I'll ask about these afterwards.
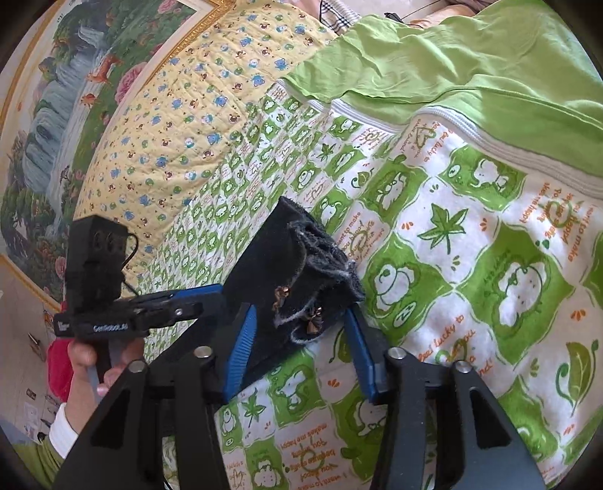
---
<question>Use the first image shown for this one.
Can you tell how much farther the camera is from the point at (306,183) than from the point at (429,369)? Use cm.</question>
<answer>19.4 cm.</answer>
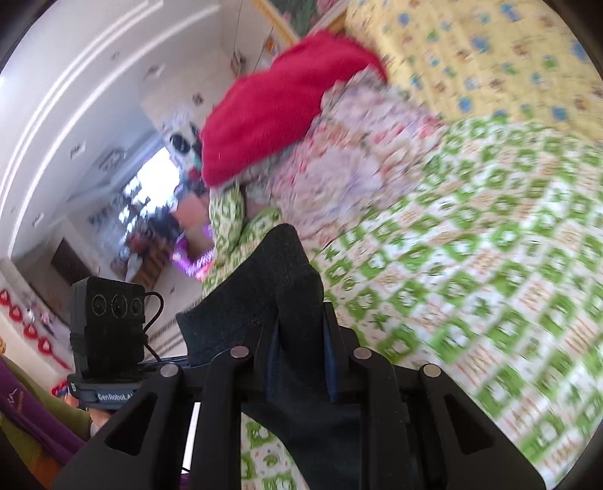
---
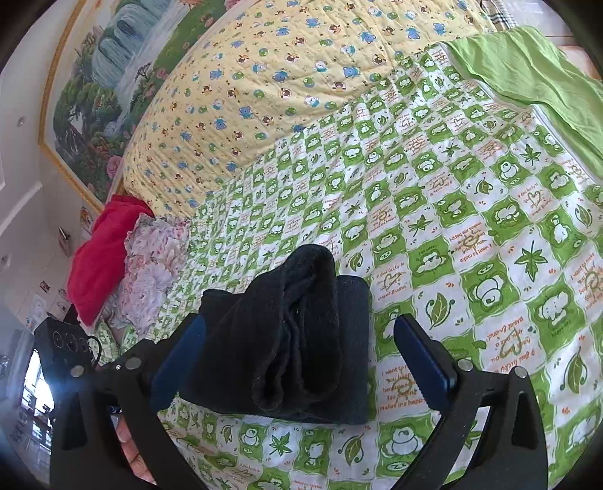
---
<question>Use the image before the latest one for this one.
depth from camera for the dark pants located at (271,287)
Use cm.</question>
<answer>12.3 cm.</answer>
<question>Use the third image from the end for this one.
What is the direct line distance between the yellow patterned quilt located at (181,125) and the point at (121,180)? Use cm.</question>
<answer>24.7 cm.</answer>
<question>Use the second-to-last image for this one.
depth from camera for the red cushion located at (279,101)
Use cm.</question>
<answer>42.9 cm.</answer>
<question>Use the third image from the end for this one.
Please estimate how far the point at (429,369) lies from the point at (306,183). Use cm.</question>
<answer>23.1 cm.</answer>
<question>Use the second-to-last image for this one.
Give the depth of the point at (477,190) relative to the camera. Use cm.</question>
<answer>27.0 cm.</answer>
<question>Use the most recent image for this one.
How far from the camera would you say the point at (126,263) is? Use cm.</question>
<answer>63.9 cm.</answer>
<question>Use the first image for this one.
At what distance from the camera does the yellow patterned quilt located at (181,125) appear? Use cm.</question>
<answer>50.7 cm.</answer>
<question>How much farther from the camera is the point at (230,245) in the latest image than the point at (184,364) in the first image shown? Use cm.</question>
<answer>44.0 cm.</answer>
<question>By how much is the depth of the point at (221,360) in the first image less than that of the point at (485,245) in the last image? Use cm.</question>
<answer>6.7 cm.</answer>
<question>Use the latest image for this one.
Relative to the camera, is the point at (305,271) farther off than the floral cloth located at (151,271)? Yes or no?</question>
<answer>No.</answer>
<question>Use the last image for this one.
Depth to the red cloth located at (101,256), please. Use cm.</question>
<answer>58.8 cm.</answer>
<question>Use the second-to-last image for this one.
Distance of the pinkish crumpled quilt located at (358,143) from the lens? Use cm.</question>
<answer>40.8 cm.</answer>
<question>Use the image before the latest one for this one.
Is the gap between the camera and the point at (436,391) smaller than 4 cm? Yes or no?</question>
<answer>No.</answer>
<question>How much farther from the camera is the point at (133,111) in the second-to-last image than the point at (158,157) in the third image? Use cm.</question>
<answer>183.9 cm.</answer>
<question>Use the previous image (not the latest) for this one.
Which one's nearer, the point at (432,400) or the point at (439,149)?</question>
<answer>The point at (432,400).</answer>
